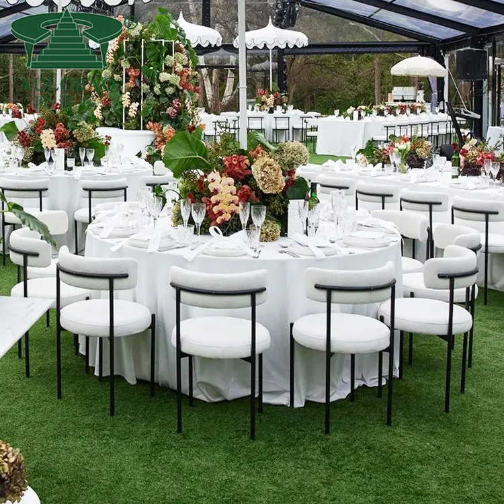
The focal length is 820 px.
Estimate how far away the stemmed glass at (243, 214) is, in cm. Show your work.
Edge pixels: (244, 202), (244, 230)
True size ~ 15.5 cm
Size in the image = 230 - 202 = 28 px
Distance = focal length * true size / size in the image = 820 * 15.5 / 28 = 453.9 cm
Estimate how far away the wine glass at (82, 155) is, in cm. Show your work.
Edge pixels: (82, 147), (82, 166)
True size ~ 18.6 cm
Size in the image = 166 - 147 = 19 px
Distance = focal length * true size / size in the image = 820 * 18.6 / 19 = 802.7 cm
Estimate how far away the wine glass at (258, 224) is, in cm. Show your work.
Edge pixels: (257, 204), (257, 248)
True size ~ 23.4 cm
Size in the image = 248 - 204 = 44 px
Distance = focal length * true size / size in the image = 820 * 23.4 / 44 = 436.1 cm
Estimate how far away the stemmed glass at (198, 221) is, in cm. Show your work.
Edge pixels: (198, 202), (198, 241)
True size ~ 21.3 cm
Size in the image = 241 - 202 = 39 px
Distance = focal length * true size / size in the image = 820 * 21.3 / 39 = 447.8 cm
